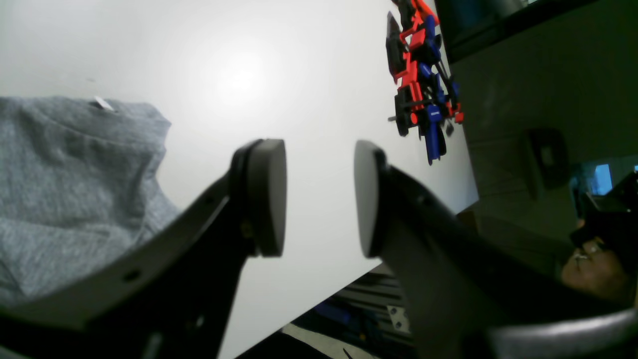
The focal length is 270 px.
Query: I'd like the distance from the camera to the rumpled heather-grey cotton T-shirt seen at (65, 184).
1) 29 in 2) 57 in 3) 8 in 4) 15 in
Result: 3
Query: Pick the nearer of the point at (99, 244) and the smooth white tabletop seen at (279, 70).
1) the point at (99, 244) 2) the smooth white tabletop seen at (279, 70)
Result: 1
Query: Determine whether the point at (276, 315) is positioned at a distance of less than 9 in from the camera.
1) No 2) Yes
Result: 1
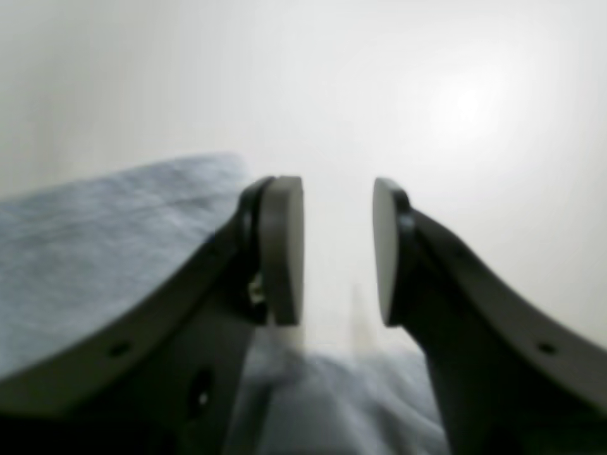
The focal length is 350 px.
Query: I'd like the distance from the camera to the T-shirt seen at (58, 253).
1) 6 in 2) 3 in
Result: 1
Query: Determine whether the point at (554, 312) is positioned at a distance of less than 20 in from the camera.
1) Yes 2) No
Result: 1
